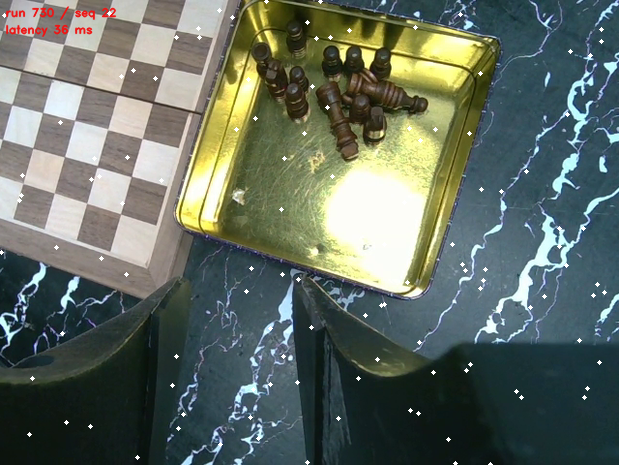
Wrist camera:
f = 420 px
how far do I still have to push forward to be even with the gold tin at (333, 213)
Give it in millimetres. Roughly 129 mm
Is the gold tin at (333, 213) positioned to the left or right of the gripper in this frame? Right
